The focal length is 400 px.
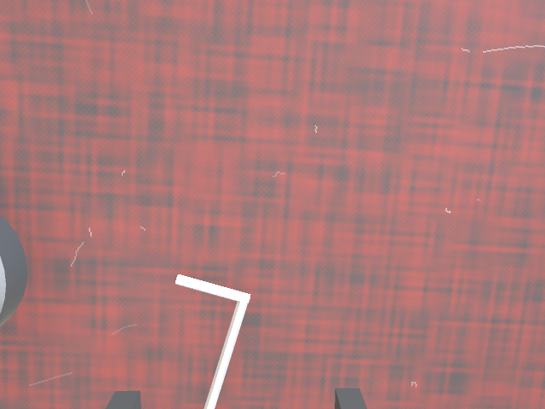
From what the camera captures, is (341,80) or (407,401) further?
(407,401)

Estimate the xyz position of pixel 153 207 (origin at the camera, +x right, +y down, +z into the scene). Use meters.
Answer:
(-0.049, 0.001, 0.166)

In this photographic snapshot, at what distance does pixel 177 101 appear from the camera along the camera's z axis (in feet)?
0.526

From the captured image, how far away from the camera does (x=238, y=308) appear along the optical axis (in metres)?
0.170

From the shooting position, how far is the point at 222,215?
16.8 cm

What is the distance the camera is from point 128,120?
0.161 metres

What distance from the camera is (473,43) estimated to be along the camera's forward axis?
0.162 m

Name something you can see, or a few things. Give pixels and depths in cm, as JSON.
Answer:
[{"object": "hex key", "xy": [231, 333], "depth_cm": 17.1}]

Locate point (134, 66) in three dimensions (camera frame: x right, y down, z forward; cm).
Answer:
(-5.4, -5.4, 15.8)

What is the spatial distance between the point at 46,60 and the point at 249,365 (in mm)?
150

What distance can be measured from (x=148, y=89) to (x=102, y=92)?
18mm

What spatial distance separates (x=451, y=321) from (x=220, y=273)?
105mm

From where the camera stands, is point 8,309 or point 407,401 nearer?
point 8,309

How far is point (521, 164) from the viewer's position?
170 millimetres

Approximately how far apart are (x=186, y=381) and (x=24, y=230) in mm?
94

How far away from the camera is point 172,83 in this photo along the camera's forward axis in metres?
0.159

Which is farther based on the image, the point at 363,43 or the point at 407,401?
the point at 407,401

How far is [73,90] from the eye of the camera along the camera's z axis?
158mm
